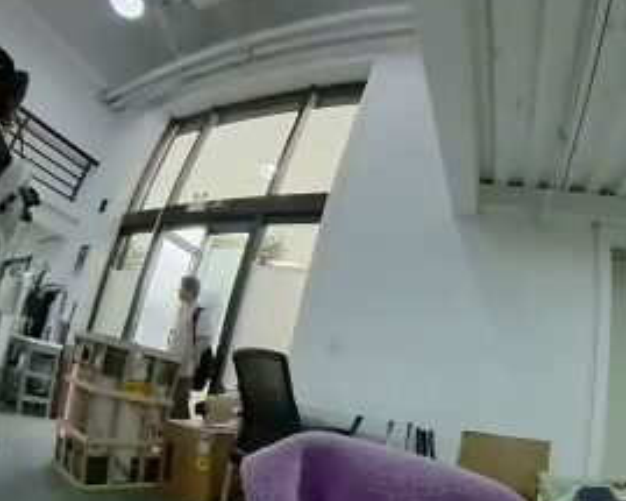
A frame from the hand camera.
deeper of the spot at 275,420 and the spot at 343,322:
the spot at 343,322
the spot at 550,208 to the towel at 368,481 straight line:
8.9 feet
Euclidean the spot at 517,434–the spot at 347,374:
4.2 feet
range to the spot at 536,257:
7.3 feet
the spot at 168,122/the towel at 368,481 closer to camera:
the towel at 368,481
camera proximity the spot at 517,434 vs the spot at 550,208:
the spot at 517,434
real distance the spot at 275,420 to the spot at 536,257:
6.8 feet
